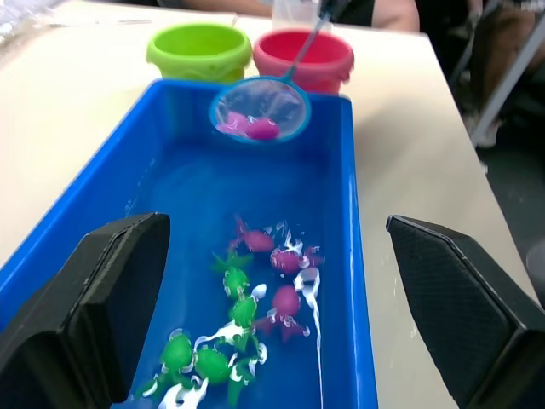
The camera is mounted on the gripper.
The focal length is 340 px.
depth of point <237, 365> 19.5 cm
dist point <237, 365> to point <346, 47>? 33.3 cm
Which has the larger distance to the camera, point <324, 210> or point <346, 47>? Point <346, 47>
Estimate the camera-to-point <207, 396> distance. 18.3 cm
